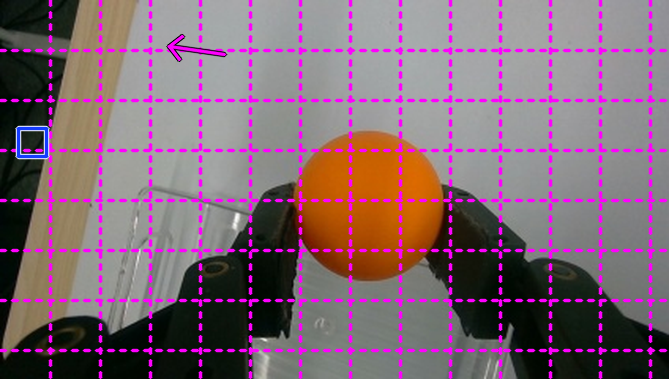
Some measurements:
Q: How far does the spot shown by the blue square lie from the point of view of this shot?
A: approx. 128.4 centimetres
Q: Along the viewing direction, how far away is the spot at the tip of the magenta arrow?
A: approx. 31.6 centimetres
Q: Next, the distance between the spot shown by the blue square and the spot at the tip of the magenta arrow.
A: approx. 138.4 centimetres
